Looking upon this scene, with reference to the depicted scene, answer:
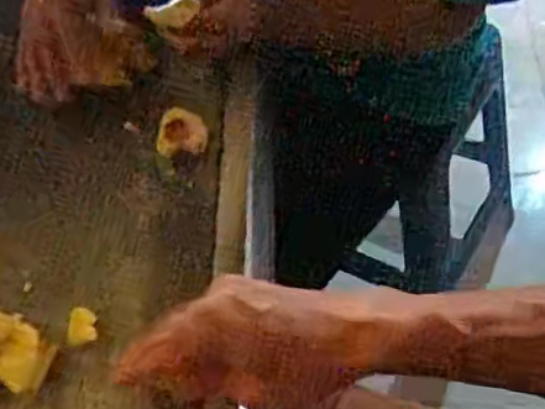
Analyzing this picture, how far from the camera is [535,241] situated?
152.2 cm

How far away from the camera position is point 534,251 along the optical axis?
152.7 centimetres

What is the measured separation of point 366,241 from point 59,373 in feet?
2.506

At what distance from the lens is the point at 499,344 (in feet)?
1.389

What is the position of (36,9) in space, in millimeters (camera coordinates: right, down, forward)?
(-216, -182, 711)

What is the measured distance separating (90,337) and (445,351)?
0.240m

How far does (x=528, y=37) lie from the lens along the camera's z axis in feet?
6.100

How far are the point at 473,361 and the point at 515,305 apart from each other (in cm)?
4.0

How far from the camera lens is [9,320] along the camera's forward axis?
21.02 inches

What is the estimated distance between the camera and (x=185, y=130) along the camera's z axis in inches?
24.00

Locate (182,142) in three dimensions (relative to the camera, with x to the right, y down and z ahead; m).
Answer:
(-0.069, -0.050, 0.601)

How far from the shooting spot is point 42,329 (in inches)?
20.87

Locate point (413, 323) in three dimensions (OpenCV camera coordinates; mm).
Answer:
(81, 67, 421)

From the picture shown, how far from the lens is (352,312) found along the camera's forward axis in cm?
42.7

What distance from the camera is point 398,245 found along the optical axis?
121.1 centimetres
